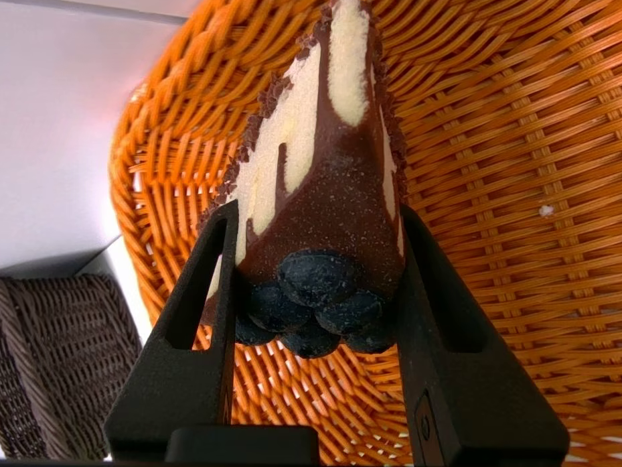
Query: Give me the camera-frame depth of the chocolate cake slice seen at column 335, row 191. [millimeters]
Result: 76
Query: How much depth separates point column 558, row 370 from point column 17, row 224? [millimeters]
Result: 99
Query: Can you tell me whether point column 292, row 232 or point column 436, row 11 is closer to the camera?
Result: point column 292, row 232
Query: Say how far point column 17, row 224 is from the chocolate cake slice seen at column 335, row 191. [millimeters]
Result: 257
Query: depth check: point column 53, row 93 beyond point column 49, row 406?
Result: nope
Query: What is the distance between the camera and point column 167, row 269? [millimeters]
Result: 184
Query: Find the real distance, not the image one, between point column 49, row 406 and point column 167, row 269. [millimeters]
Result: 216
